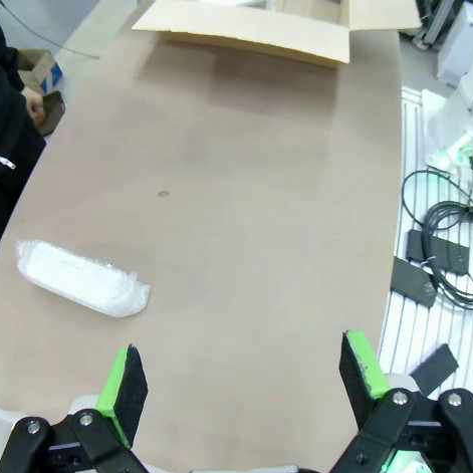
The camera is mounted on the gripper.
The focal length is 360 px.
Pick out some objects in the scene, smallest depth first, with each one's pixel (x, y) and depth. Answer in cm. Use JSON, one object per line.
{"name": "bubble-wrapped white package", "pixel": [99, 286], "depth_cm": 41.8}
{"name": "open cardboard box", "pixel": [312, 31], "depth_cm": 49.7}
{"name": "small cardboard box", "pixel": [39, 70], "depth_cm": 157.8}

